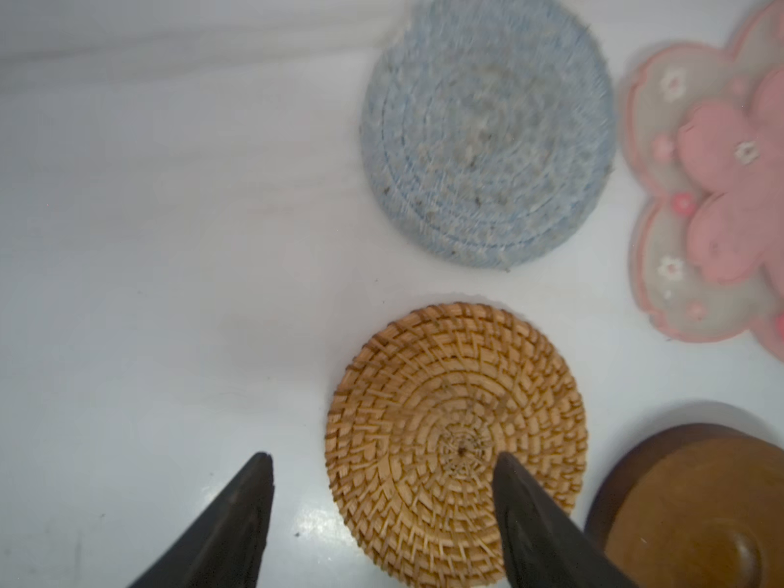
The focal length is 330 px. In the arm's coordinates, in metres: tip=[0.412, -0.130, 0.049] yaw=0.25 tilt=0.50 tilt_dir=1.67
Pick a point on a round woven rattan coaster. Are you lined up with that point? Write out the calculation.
Round woven rattan coaster: pixel (457, 402)
Going straight down, the gripper lands at: (373, 429)
Offset right in the image ≈ 0.033 m
Offset up in the image ≈ 0.009 m
Image right, in the arm's axes = (cos(yaw), sin(yaw)) = (cos(0.25), sin(0.25)) = (0.969, 0.247)
Image up, in the arm's axes = (-sin(yaw), cos(yaw)) = (-0.247, 0.969)
Move = offset right × image right + offset up × image up = 0.033 × (0.969, 0.247) + 0.009 × (-0.247, 0.969) = (0.030, 0.017) m
Goal = tip + move = (0.412, -0.130) + (0.030, 0.017) = (0.442, -0.113) m
Distance to move = √(0.030² + 0.017²) = 0.034 m
Lined up (within 0.02 m)? 0.034 ≥ 0.02, so no
